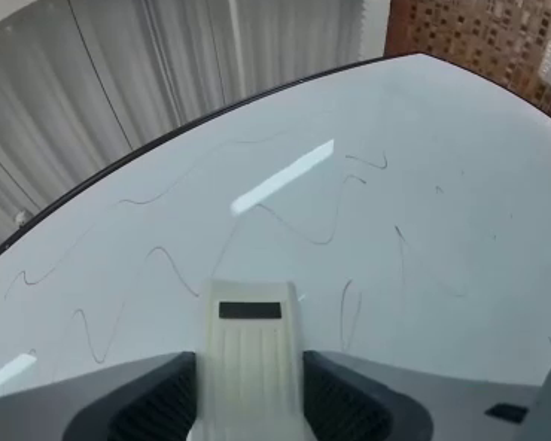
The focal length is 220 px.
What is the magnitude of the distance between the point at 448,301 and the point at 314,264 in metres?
0.106

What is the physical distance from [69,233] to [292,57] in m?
2.201

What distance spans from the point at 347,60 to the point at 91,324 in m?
2.938

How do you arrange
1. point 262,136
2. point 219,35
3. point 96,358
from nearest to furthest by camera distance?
point 96,358, point 262,136, point 219,35

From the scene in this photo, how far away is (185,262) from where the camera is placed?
0.175m

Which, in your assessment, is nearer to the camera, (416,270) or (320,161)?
(416,270)

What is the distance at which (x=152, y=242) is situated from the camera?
0.190 m

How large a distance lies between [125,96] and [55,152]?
571mm

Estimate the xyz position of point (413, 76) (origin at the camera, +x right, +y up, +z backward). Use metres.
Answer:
(0.318, 0.328, -0.435)

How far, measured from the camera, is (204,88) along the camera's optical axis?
1.479m

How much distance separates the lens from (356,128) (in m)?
0.290

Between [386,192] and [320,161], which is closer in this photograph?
[386,192]

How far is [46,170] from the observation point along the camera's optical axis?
3.284 ft

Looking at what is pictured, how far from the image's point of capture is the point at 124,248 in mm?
188

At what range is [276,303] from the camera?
108 millimetres

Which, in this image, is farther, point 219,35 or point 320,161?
point 219,35

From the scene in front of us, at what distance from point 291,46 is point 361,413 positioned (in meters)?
2.284

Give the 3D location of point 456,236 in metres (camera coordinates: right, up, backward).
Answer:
(0.163, -0.012, -0.176)

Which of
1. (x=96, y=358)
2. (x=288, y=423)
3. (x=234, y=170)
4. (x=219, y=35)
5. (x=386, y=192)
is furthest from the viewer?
(x=219, y=35)

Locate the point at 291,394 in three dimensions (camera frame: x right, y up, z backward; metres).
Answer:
(0.009, -0.080, -0.088)

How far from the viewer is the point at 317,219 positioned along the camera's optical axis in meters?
0.196

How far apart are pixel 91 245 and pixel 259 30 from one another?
1943 millimetres

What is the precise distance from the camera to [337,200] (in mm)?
209
